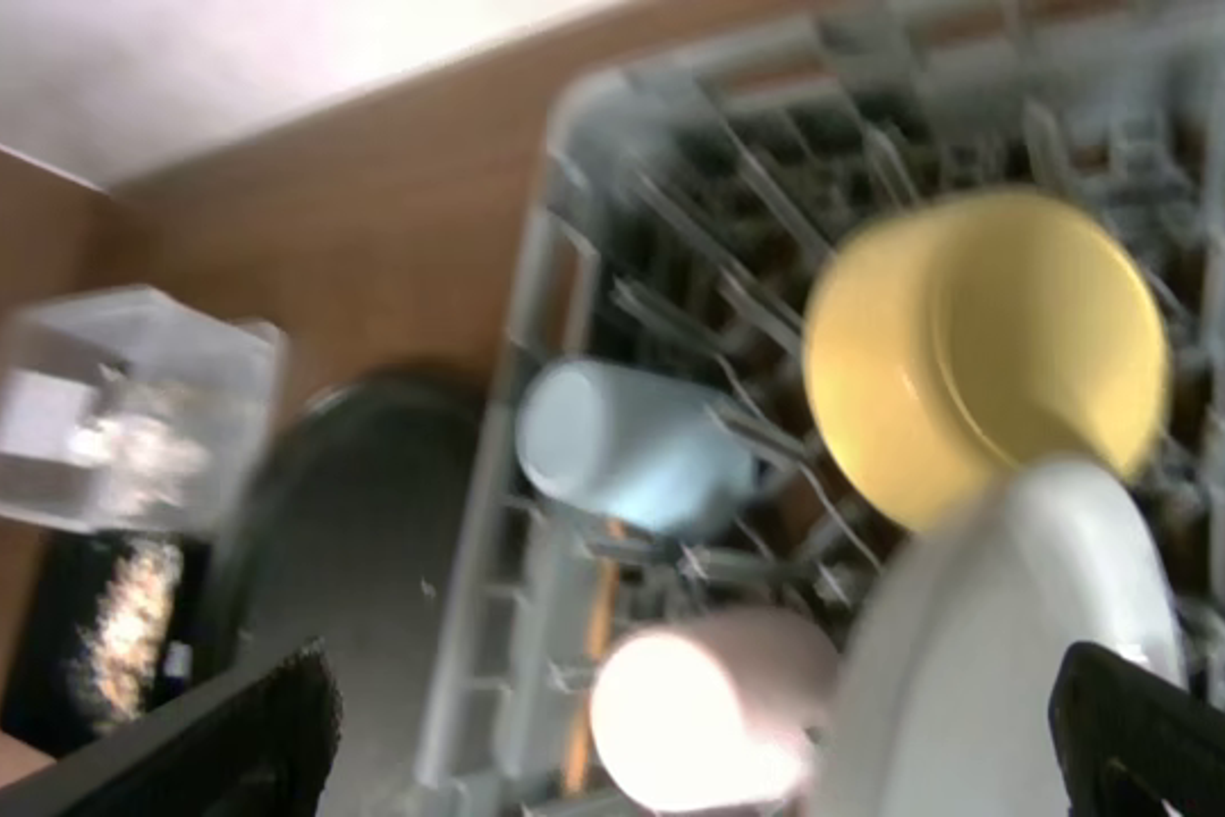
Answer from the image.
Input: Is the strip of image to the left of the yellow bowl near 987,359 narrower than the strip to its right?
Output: no
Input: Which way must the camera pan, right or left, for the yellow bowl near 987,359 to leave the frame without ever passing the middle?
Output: left
